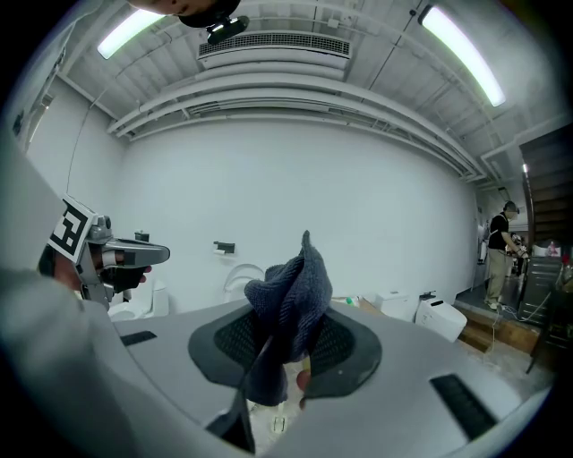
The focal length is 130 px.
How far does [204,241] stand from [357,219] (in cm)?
148.2

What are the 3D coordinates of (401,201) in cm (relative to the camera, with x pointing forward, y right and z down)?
(124.7, 128.4, -33.2)

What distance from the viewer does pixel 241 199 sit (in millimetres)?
1191

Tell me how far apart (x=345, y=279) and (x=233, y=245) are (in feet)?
3.537

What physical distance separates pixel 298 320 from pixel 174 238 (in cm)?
160.5

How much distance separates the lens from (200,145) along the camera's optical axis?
1193mm

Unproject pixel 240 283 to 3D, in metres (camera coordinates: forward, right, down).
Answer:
(0.908, -0.340, 0.375)

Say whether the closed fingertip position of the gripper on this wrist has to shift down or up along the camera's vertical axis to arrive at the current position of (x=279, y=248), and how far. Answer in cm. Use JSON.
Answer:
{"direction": "down", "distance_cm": 10.0}

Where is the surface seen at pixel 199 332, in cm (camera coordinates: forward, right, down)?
(4.8, -4.1, 4.8)

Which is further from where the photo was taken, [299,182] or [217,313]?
[299,182]

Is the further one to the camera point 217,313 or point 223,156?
point 223,156

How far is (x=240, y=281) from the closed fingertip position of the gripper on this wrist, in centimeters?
92.2

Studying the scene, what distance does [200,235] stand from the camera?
1.168 metres

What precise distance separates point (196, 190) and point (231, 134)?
0.696 meters

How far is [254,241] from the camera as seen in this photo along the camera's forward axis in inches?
46.56

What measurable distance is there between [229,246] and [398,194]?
72.55 inches

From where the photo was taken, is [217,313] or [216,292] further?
[216,292]

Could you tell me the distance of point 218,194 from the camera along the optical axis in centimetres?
118.6

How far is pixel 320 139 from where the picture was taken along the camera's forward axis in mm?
1238

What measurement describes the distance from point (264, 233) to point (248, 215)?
226mm

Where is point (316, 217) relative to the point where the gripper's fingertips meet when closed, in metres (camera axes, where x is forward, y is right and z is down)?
(1.099, 0.268, -0.173)

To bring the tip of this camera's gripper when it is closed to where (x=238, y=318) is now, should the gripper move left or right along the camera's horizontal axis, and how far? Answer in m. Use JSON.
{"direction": "left", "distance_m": 0.022}

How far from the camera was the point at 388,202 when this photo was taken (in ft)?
4.065

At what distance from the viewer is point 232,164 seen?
3.935 feet

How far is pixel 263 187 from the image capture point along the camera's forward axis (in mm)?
1201
